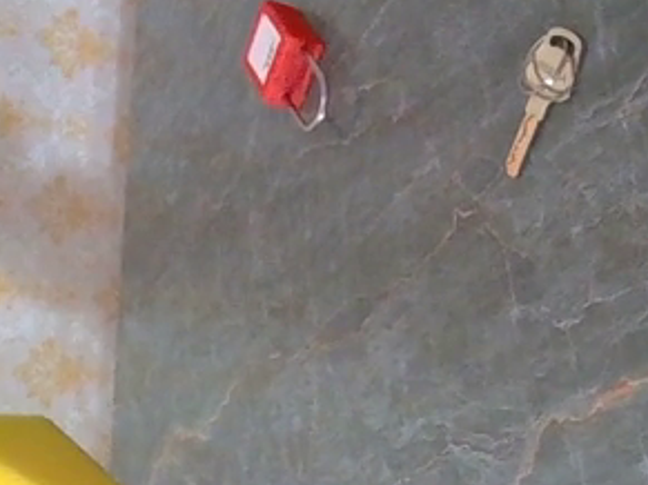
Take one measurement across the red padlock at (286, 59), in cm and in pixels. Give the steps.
Physical span ≈ 5.2 cm
Edge pixels: (286, 5), (286, 107)
Apparent span = 107 − 5 = 102 px
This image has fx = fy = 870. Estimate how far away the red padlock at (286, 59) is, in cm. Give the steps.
Distance from the camera = focal length × physical span ÷ apparent span = 870 × 5.2 ÷ 102 = 44.4 cm
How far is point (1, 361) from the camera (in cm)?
72.3
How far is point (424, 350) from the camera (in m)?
0.36
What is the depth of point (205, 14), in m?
0.57
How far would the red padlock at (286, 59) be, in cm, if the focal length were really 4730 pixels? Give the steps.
Distance from the camera = focal length × physical span ÷ apparent span = 4730 × 5.2 ÷ 102 = 241.1 cm
